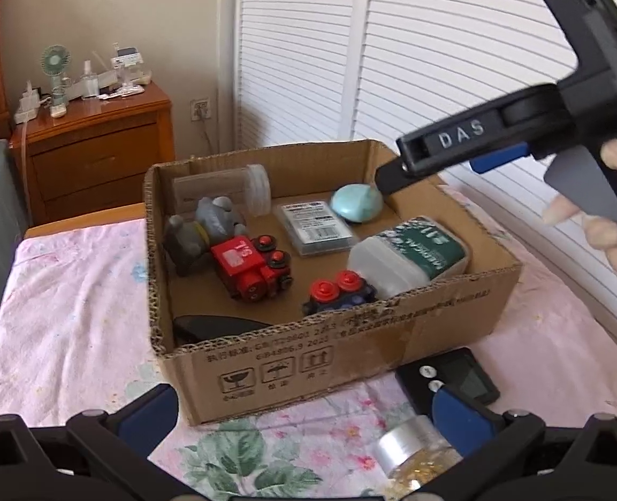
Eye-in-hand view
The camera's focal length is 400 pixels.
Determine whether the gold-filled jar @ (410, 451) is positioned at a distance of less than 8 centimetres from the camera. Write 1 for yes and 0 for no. 0
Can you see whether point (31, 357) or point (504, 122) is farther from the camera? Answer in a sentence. The more distant is point (31, 357).
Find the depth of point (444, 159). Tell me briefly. Around 16.5 centimetres.
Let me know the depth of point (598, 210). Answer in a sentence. It's 16.2 centimetres away.
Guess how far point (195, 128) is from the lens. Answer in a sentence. That's 150.6 centimetres.
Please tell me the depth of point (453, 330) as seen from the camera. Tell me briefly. 26.5 centimetres, roughly.
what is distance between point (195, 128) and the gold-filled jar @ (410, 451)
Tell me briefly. ~153.5 centimetres
